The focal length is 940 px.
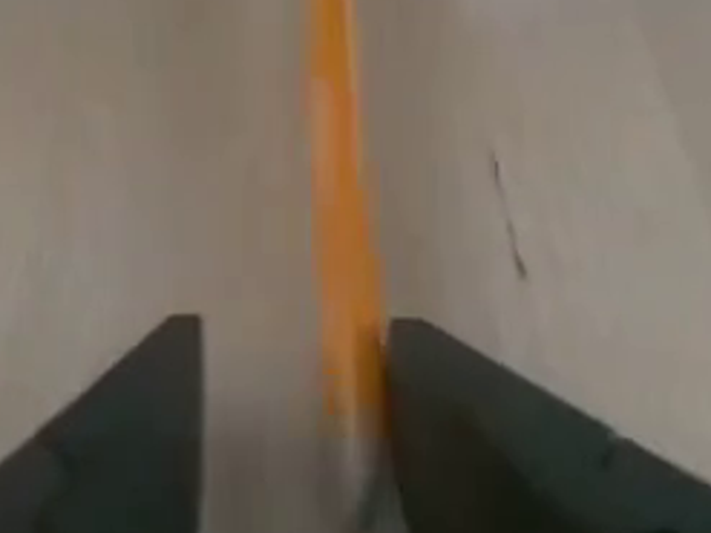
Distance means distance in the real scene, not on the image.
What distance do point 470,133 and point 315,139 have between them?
24mm

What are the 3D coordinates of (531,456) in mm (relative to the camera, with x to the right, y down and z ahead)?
(13, 14, 74)

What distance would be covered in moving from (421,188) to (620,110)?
33mm

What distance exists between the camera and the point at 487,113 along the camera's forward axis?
0.142 m

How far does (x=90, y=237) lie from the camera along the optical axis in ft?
0.404

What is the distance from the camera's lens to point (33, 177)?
129 mm

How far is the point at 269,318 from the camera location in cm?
11.7

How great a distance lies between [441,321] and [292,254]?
21 millimetres

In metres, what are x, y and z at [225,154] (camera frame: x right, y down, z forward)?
(-0.019, -0.016, 0.132)

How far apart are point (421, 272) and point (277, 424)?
3.0 centimetres

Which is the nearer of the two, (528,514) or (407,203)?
(528,514)

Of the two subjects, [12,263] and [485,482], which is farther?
[12,263]

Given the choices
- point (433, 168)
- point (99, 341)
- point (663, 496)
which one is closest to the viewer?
point (663, 496)

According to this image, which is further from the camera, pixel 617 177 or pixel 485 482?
pixel 617 177

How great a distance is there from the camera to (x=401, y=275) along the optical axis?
0.124 metres

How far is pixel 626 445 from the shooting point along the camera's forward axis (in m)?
0.078

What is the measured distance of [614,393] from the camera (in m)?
0.117

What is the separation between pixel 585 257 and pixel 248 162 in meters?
0.047

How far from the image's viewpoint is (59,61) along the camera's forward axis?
0.142 m

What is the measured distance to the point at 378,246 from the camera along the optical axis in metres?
0.125

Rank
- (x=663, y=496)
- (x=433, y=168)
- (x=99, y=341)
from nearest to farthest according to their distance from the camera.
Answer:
(x=663, y=496), (x=99, y=341), (x=433, y=168)

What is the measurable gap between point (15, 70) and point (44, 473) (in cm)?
9.4

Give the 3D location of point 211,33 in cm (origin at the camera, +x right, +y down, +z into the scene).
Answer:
(-2.3, -3.7, 14.6)
